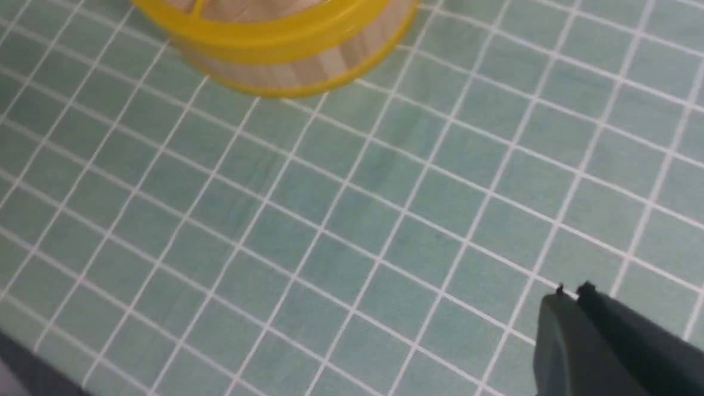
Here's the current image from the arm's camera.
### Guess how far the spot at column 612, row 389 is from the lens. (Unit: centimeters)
approximately 7.9 cm

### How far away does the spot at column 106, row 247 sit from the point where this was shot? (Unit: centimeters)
approximately 40.8 cm

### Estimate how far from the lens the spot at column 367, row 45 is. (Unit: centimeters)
approximately 38.2 cm

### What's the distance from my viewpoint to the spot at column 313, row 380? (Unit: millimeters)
approximately 359 mm

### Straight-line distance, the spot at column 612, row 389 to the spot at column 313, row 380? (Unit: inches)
approximately 11.9 in

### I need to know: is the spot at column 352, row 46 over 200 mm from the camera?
yep

